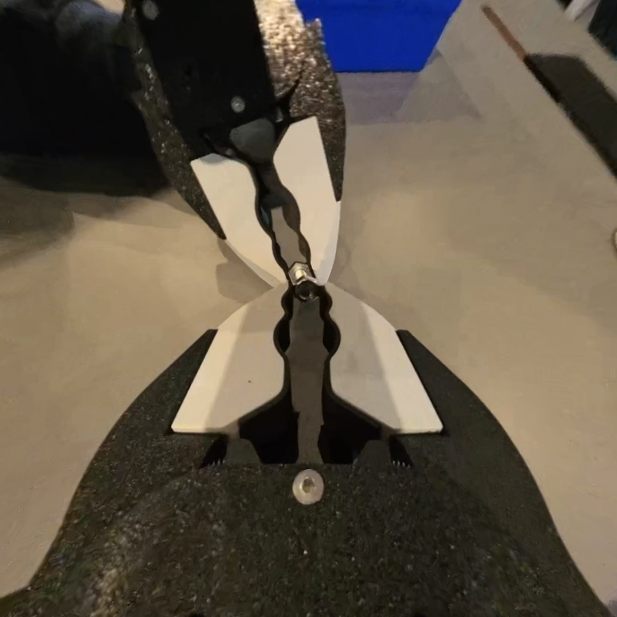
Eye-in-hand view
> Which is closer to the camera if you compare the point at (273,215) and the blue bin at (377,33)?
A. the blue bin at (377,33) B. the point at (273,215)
B
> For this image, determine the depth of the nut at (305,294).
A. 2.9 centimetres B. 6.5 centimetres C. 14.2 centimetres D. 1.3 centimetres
C
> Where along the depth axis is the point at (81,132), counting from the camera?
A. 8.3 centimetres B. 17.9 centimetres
B
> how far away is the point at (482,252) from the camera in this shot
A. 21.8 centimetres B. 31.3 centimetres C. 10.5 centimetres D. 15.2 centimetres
A
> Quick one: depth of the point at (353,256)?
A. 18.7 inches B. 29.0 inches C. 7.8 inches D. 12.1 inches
C
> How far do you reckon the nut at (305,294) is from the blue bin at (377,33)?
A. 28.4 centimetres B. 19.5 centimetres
A
